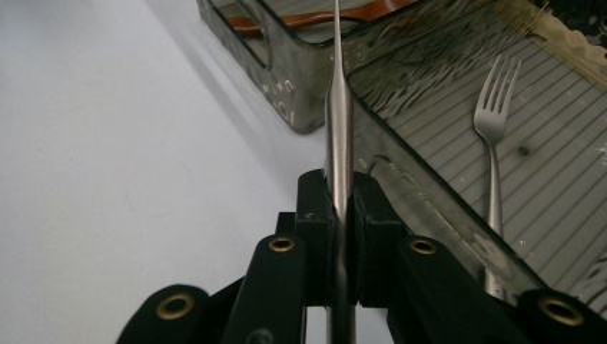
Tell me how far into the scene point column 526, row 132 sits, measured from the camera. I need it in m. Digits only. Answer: 0.229
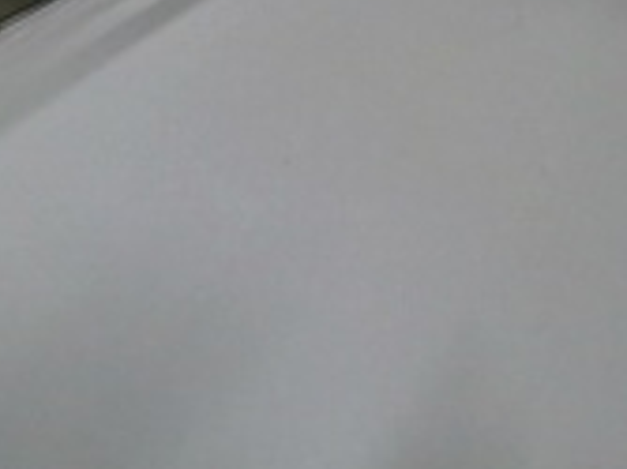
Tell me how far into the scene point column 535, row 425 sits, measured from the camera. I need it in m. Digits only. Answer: 0.166
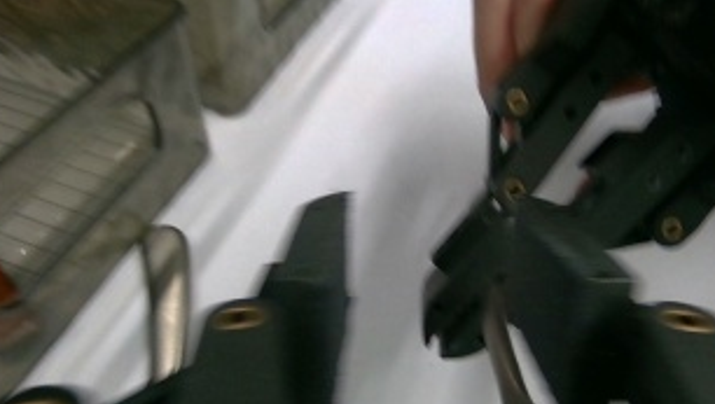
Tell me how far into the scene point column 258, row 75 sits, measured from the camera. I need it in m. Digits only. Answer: 0.274
